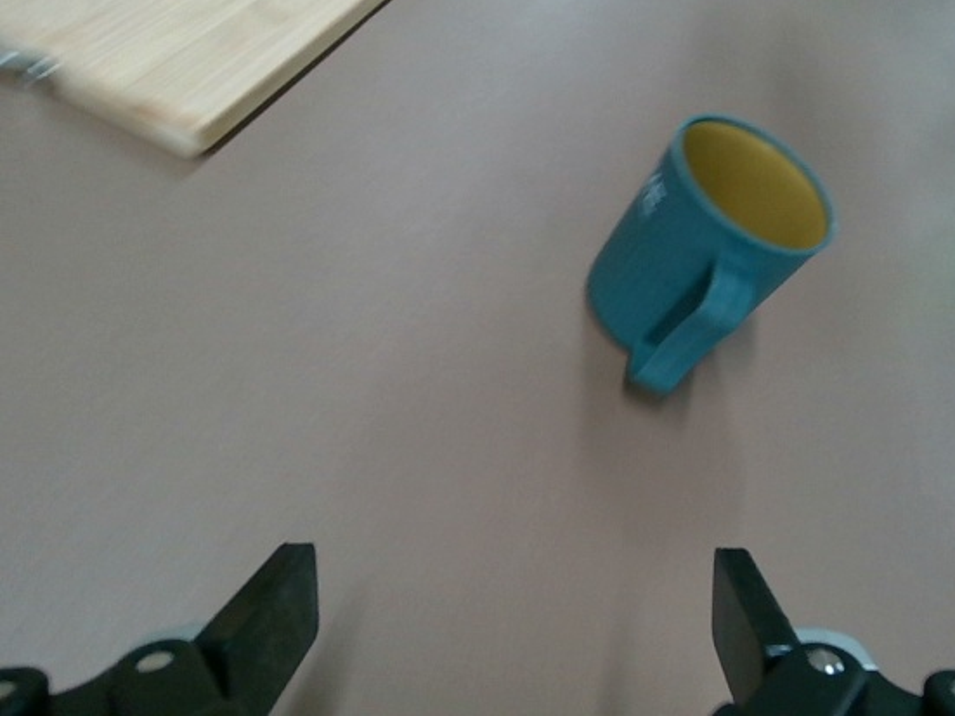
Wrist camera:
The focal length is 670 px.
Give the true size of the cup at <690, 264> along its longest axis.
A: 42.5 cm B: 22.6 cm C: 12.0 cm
C: 12.0 cm
